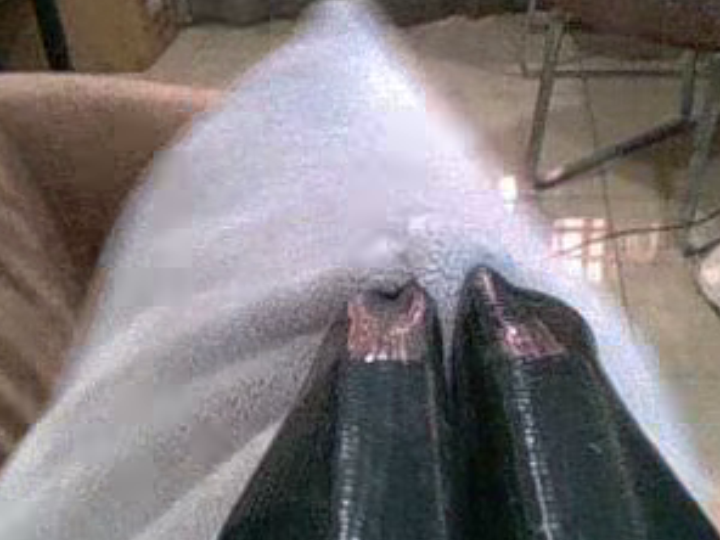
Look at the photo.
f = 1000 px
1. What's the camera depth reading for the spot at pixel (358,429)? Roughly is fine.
Approx. 7 centimeters.
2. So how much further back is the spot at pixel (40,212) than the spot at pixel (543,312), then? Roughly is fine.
Approx. 55 centimeters.
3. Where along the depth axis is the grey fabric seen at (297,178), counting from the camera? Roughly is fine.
Approx. 14 centimeters.
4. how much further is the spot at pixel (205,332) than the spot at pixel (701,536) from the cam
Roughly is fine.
Approx. 6 centimeters.
